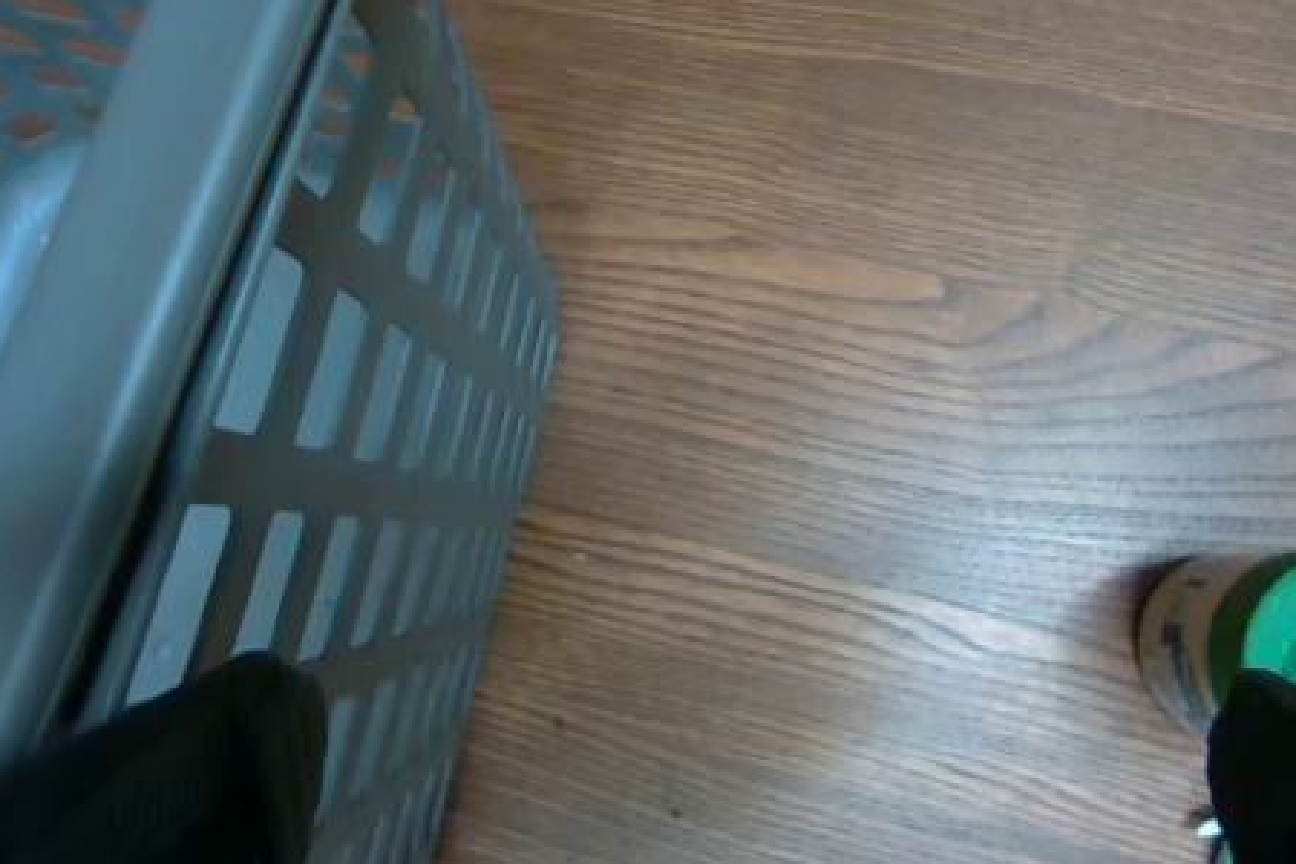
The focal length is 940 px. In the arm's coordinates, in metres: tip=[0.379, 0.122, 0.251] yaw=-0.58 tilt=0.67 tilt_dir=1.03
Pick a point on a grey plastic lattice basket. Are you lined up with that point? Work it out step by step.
Grey plastic lattice basket: at (197, 321)
Where the gripper would land if lowered vertically: (774, 620)
Offset right in the picture ≈ -0.050 m
Offset up in the picture ≈ 0.036 m
Picture right, in the arm's axes = (cos(yaw), sin(yaw)) = (cos(-0.58), sin(-0.58)) = (0.836, -0.548)
Picture up, in the arm's axes = (-sin(yaw), cos(yaw)) = (0.548, 0.836)
Move = offset right × picture right + offset up × picture up = -0.050 × (0.836, -0.548) + 0.036 × (0.548, 0.836) = (-0.022, 0.057) m
Target = tip + move = (0.379, 0.122) + (-0.022, 0.057) = (0.357, 0.179) m
Distance to move = √((-0.022)² + 0.057²) = 0.061 m
Lined up (within 0.02 m)? 0.061 ≥ 0.02, so no
